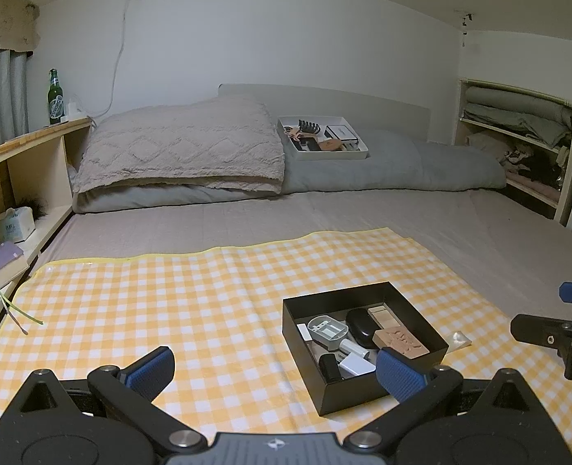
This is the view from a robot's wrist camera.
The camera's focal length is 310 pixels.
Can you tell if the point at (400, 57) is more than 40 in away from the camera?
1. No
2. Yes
2. Yes
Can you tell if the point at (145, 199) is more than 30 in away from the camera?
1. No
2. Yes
2. Yes
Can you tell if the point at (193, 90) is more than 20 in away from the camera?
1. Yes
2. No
1. Yes
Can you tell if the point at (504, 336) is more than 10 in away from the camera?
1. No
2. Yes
2. Yes
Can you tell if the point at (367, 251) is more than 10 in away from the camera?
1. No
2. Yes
2. Yes
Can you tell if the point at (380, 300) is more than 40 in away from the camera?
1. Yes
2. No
2. No
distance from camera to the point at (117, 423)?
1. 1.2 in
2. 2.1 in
2. 2.1 in
